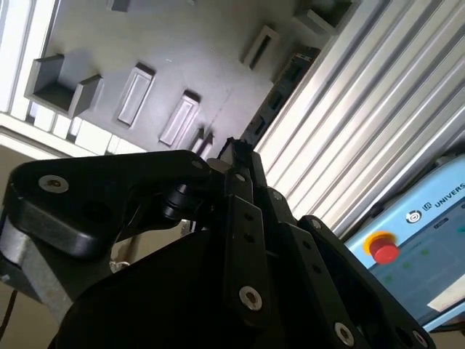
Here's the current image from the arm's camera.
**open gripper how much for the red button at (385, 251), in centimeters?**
3.0 centimeters

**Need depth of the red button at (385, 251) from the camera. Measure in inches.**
12.5 inches

